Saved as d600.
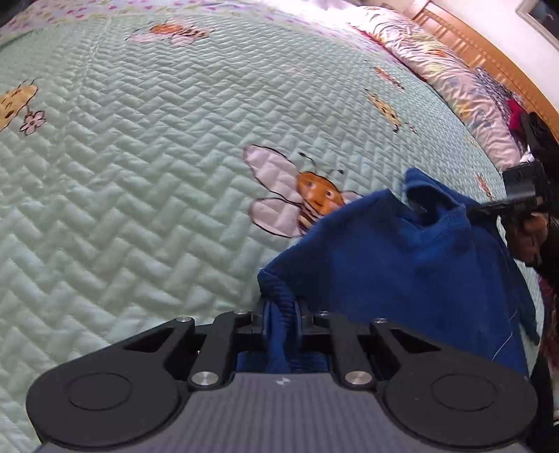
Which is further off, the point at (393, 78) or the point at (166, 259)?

point at (393, 78)

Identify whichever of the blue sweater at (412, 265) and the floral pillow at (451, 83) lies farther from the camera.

floral pillow

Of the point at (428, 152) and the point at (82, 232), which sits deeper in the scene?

point at (428, 152)

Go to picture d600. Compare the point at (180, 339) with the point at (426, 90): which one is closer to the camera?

point at (180, 339)

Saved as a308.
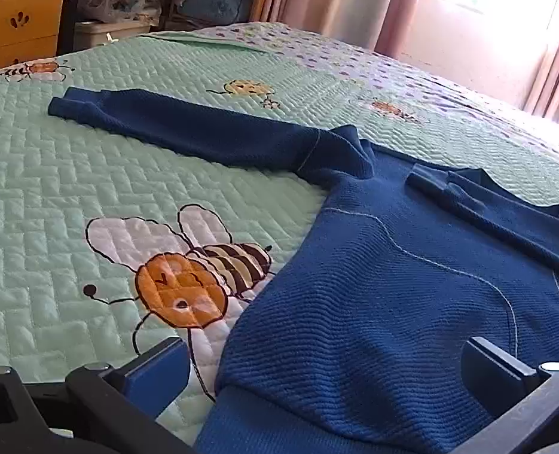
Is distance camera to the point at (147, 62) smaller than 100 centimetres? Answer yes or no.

yes

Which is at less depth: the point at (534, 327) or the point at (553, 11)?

point at (534, 327)

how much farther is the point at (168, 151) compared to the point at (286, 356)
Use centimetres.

21.2

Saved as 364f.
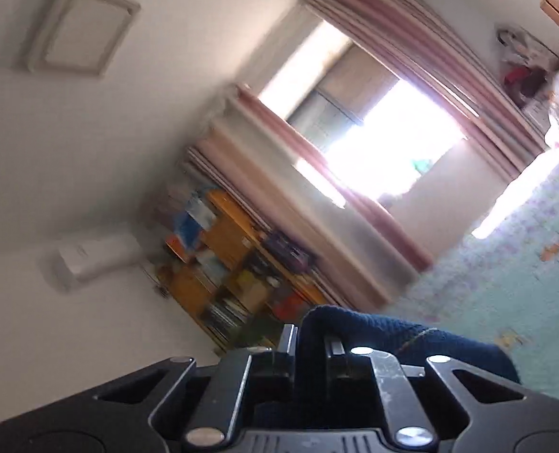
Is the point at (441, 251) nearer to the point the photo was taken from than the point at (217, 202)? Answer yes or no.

yes

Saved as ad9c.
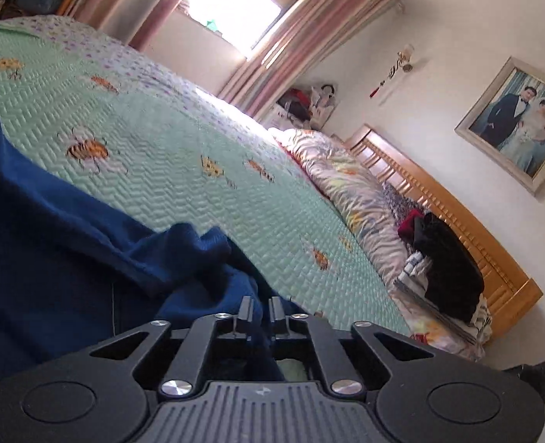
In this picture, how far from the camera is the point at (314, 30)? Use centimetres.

220.4

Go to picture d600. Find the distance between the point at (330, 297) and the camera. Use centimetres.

15.9

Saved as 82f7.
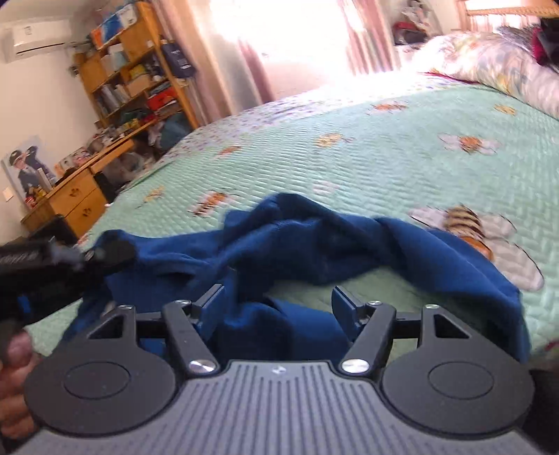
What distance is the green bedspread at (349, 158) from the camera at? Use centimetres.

51.3

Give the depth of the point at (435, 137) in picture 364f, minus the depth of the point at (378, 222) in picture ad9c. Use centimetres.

134.9

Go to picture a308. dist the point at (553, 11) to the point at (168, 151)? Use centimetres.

258.7

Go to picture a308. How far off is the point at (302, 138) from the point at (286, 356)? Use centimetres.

28.0

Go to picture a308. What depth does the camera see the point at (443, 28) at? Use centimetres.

223.3

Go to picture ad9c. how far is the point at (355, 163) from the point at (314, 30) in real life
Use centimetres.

153.5

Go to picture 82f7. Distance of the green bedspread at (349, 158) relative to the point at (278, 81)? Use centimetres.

215.1

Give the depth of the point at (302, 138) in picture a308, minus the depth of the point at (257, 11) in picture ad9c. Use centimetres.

-173.9

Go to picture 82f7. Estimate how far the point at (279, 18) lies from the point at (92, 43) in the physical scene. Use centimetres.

192.4

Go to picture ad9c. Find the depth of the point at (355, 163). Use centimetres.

160.6

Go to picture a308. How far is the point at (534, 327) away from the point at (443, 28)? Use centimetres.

239.1

